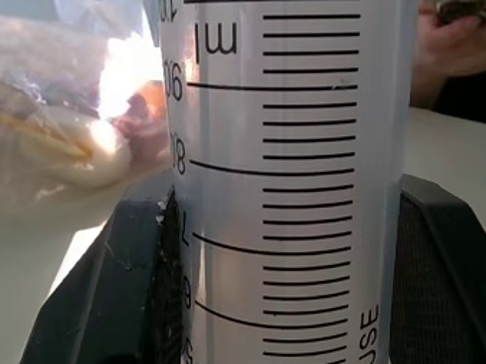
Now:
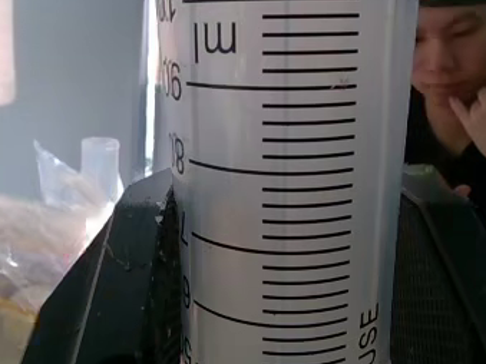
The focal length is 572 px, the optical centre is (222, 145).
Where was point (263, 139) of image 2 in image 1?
moved
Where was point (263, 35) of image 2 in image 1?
moved
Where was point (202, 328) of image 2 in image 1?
moved
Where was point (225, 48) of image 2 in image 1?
moved
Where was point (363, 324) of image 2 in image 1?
on the gripper
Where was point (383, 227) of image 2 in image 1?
on the gripper
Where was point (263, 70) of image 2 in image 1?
moved
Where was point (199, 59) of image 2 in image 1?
moved
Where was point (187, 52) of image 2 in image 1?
moved
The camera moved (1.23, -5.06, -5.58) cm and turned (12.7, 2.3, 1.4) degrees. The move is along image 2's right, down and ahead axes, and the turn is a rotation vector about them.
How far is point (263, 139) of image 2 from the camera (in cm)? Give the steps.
In image 1: it moved, so can't triangulate
Depth ~ 7.2 cm
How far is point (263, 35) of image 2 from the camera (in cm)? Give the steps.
In image 1: it moved, so can't triangulate
Depth ~ 6.8 cm
